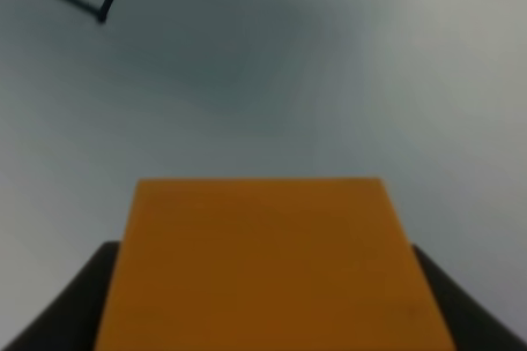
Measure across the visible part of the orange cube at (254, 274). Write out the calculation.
Real size ≈ 4.3 cm
Edge pixels: (113, 274), (423, 274)
Size in the image = 423 - 113 = 310 px
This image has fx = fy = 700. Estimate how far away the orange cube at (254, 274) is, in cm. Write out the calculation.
Depth = focal length × real size / size in the image = 700 × 4.3 / 310 = 9.7 cm
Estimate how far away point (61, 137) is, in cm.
23.2
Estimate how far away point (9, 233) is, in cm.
24.4
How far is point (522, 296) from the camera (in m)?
0.240
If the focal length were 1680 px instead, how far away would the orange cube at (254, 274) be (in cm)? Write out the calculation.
Depth = focal length × real size / size in the image = 1680 × 4.3 / 310 = 23.3 cm
